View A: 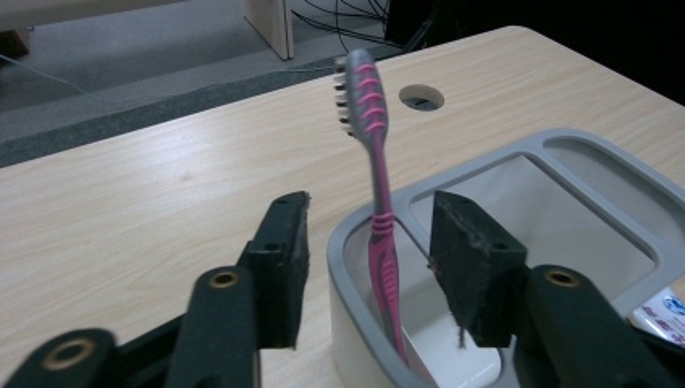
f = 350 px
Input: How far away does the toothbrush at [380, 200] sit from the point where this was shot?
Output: 5.1 in
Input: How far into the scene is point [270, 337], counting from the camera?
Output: 3.0 in
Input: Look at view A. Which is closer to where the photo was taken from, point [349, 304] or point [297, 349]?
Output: point [349, 304]
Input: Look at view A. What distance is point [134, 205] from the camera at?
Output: 10.8 in
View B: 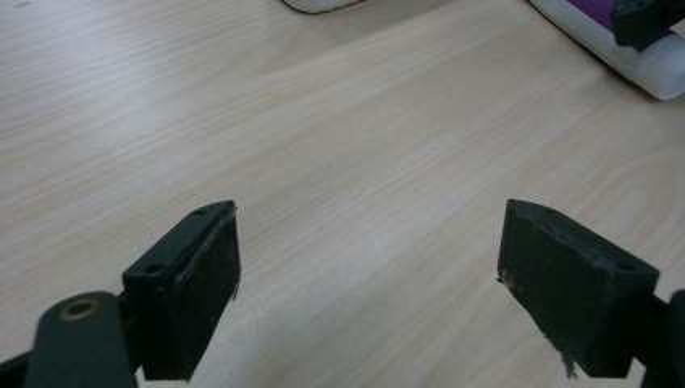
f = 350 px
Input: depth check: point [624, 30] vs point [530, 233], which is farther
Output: point [624, 30]
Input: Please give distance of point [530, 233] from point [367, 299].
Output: 2.7 in
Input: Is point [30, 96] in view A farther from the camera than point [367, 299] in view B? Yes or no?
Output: yes
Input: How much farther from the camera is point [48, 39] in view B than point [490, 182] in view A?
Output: 1.7 in
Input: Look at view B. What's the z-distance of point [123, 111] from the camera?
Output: 7.1 in
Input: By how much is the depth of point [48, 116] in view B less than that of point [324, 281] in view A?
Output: 2.5 in
